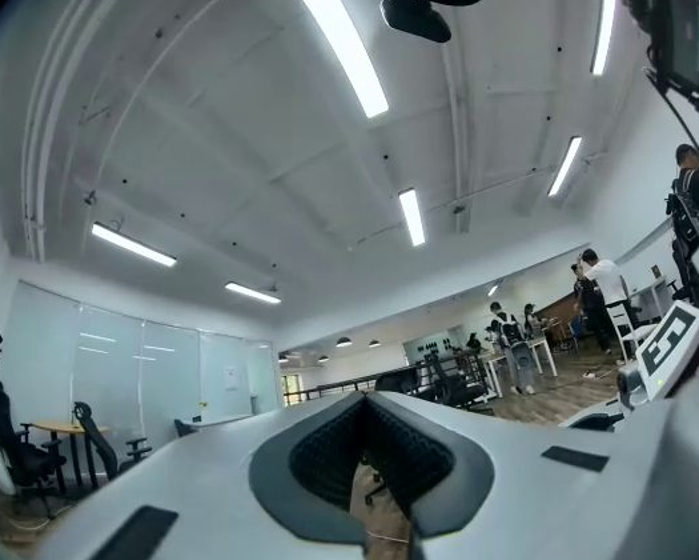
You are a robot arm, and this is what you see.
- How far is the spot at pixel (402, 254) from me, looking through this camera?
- The spot at pixel (402, 254) sits about 173.6 in away.
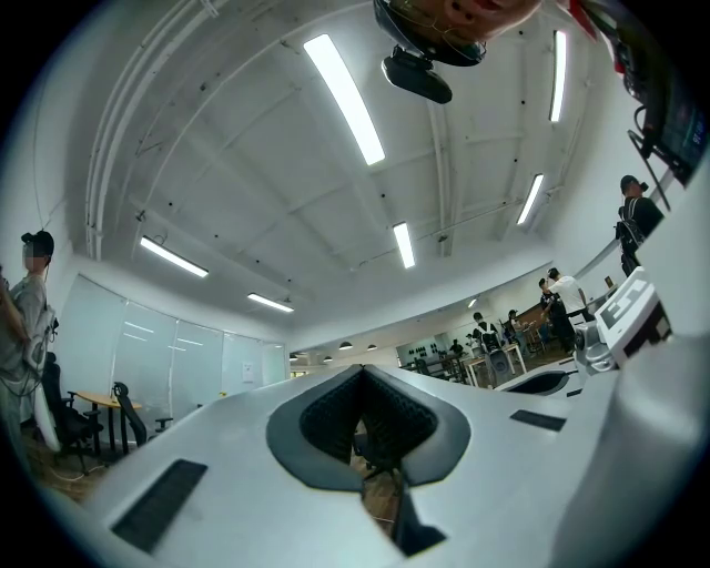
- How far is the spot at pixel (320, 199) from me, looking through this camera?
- The spot at pixel (320, 199) sits about 101.3 in away.
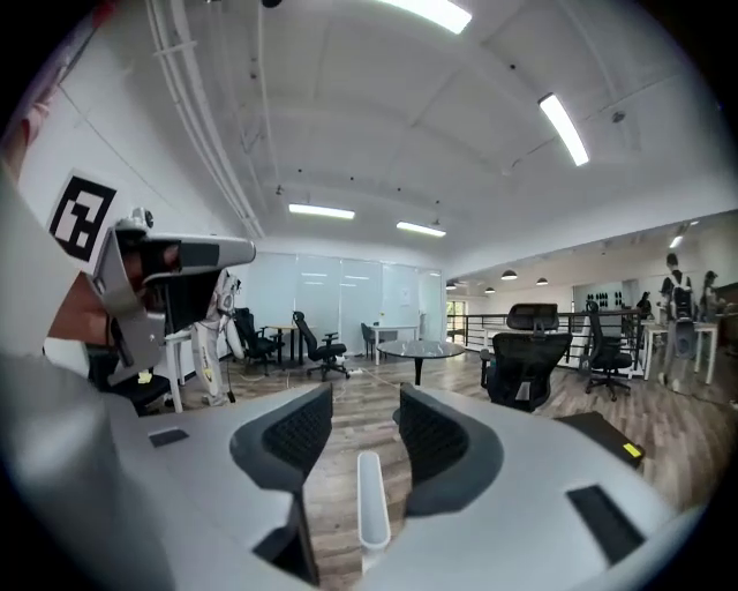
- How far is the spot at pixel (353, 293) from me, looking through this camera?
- The spot at pixel (353, 293) sits about 163.2 in away.
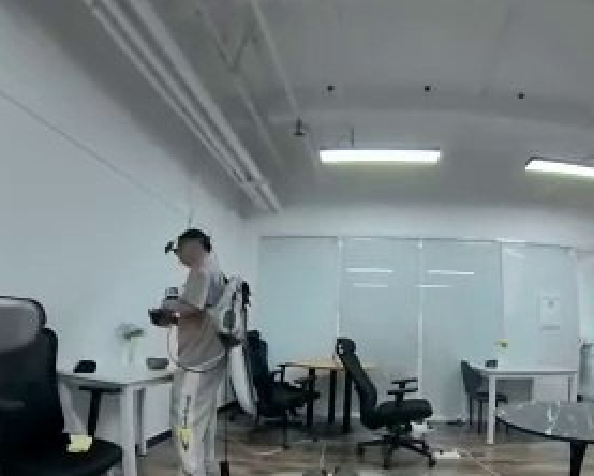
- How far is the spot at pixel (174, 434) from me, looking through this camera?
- The spot at pixel (174, 434) sits about 60.6 in away.
